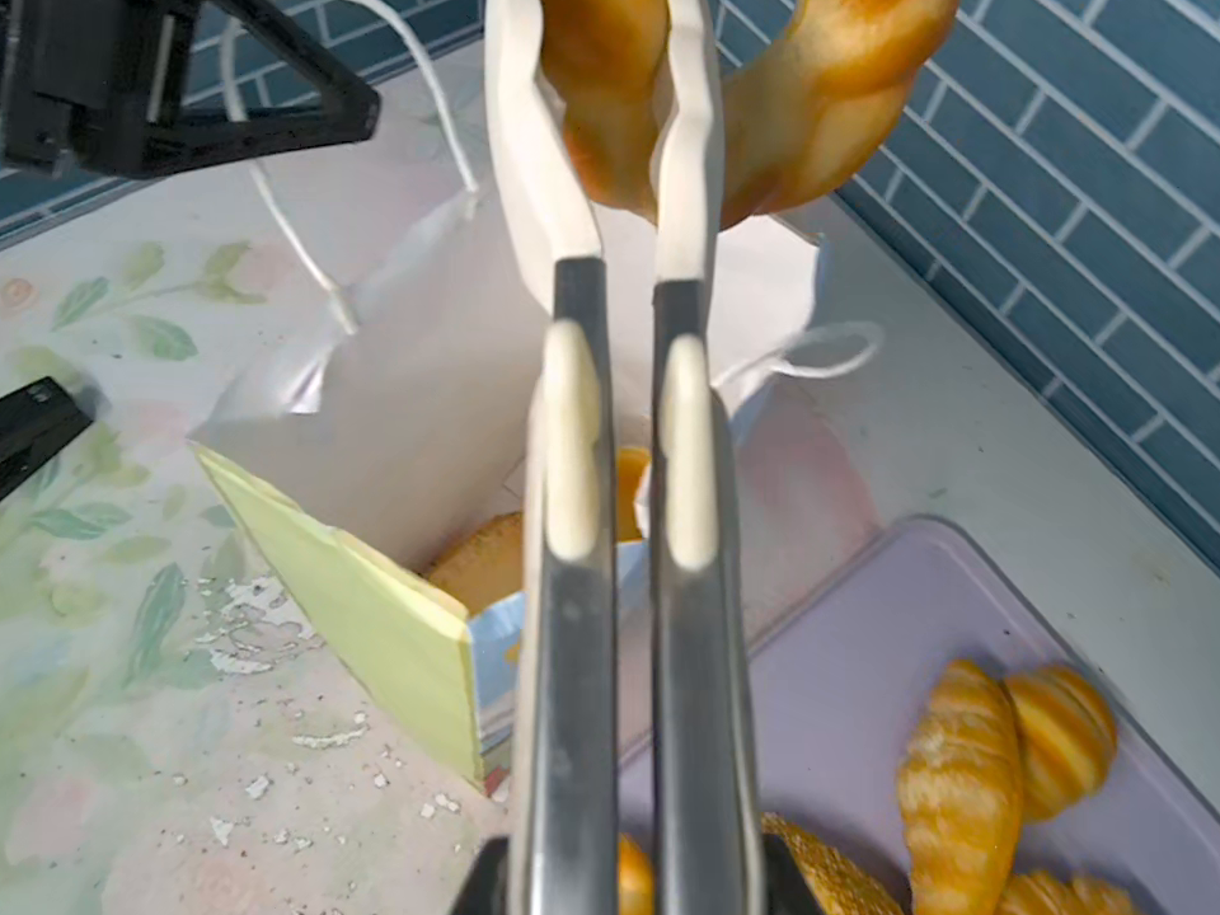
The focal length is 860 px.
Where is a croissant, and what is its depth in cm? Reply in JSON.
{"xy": [961, 775], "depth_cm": 44.8}
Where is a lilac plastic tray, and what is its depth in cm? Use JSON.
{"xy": [919, 605], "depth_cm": 55.8}
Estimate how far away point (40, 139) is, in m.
0.22
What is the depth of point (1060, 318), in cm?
63.2
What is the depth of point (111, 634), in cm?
49.8
